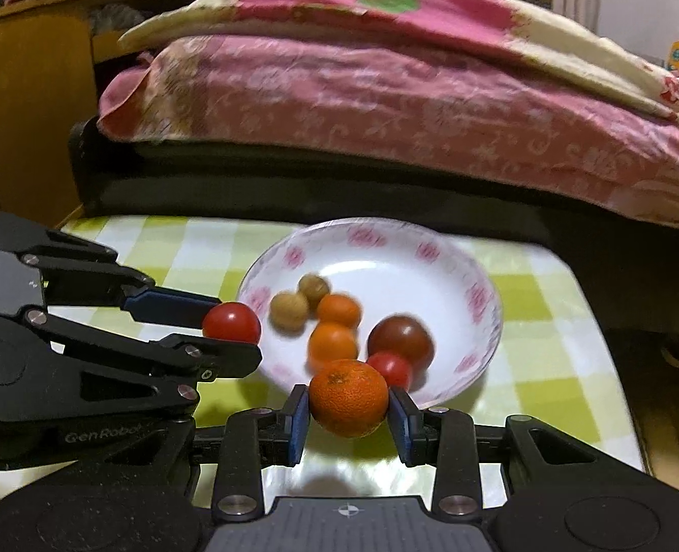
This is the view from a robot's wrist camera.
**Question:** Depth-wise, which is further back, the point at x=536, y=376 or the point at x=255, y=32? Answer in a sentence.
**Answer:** When the point at x=536, y=376 and the point at x=255, y=32 are compared by camera distance, the farther is the point at x=255, y=32.

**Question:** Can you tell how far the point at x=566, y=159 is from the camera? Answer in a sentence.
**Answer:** The distance from the camera to the point at x=566, y=159 comes out to 29.7cm.

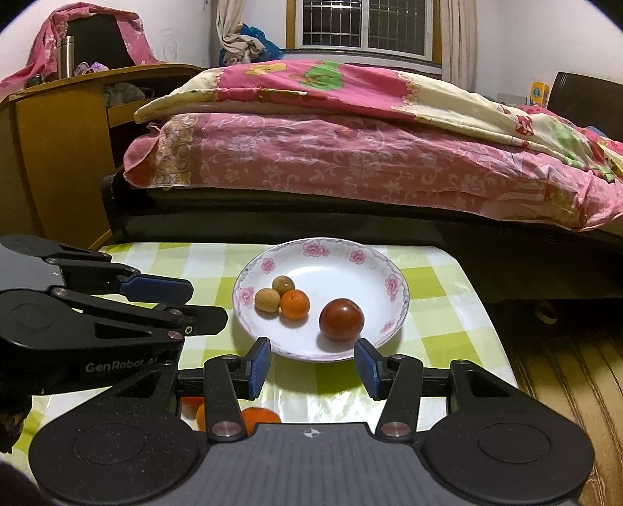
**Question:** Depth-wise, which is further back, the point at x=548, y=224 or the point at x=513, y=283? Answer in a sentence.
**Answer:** When the point at x=548, y=224 and the point at x=513, y=283 are compared by camera distance, the farther is the point at x=513, y=283.

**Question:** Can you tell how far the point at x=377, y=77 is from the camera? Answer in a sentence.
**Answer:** The distance from the camera to the point at x=377, y=77 comes out to 37.8cm.

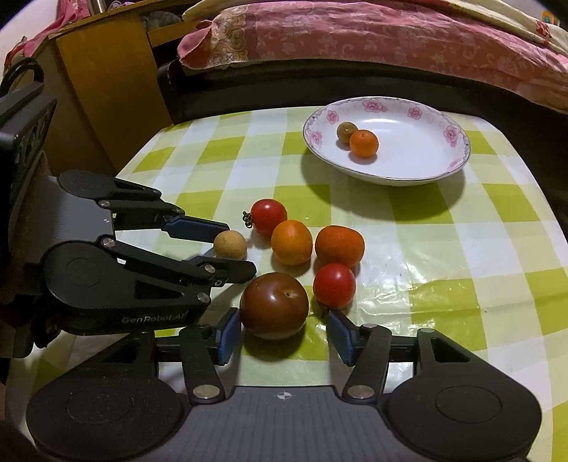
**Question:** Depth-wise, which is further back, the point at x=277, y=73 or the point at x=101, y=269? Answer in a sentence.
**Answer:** When the point at x=277, y=73 and the point at x=101, y=269 are compared by camera distance, the farther is the point at x=277, y=73.

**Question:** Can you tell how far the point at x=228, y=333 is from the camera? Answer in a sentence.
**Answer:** The distance from the camera to the point at x=228, y=333 comes out to 10.4cm.

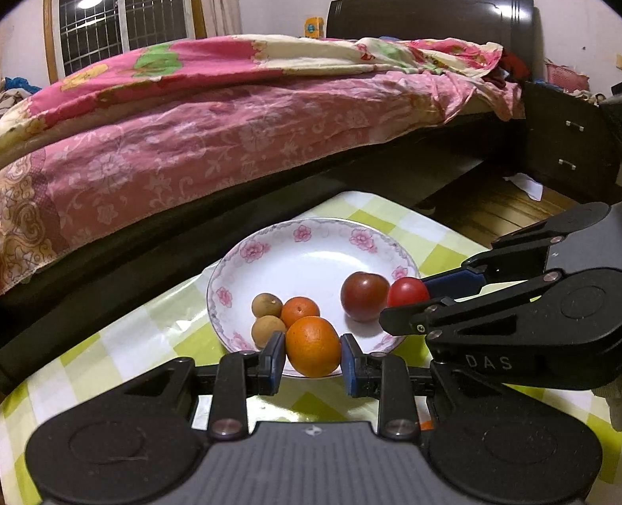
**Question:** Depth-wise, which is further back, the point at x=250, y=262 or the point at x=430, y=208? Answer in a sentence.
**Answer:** When the point at x=250, y=262 and the point at x=430, y=208 are compared by camera distance, the farther is the point at x=430, y=208.

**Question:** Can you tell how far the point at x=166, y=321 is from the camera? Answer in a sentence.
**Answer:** The distance from the camera to the point at x=166, y=321 comes out to 24.8cm.

